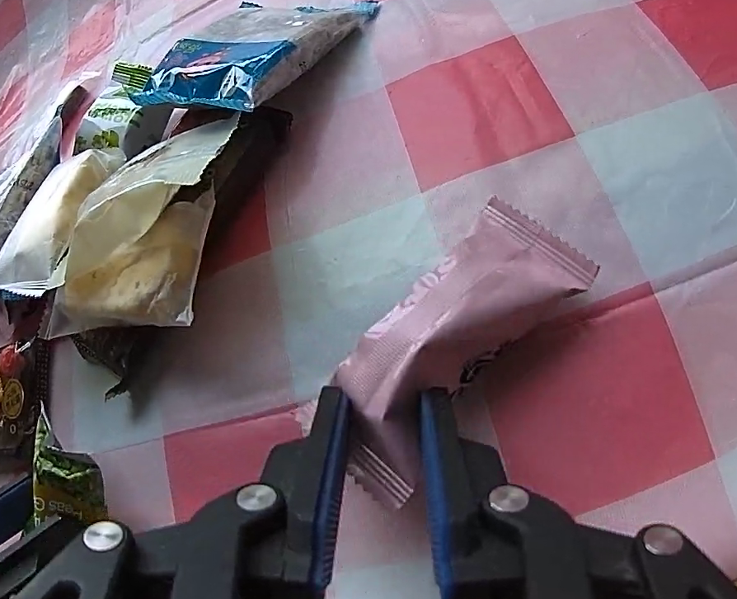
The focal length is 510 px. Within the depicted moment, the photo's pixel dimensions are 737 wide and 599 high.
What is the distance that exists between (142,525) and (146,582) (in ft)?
0.372

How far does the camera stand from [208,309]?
18.2cm

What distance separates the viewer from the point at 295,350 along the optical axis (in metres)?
0.165

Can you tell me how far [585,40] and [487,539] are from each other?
0.177 metres

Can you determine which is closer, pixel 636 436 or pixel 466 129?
pixel 636 436

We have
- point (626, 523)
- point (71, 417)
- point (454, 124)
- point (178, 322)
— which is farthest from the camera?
point (71, 417)

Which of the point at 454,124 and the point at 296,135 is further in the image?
the point at 296,135

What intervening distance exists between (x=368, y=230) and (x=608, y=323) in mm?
84

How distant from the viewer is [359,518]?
0.139 meters

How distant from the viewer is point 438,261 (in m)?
0.157

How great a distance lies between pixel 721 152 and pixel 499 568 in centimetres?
14.7

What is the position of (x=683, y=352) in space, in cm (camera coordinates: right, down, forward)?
(8.8, 1.6, 12.2)

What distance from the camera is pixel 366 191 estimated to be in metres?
0.176

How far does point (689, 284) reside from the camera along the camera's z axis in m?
0.127

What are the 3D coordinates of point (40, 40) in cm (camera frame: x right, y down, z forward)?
(-29.4, -22.3, 33.6)

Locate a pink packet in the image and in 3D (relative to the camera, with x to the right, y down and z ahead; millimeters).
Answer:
[461, 309], at (23, 3, 126)

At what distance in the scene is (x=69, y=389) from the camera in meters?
0.199

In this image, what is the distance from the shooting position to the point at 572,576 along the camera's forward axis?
2.43 inches
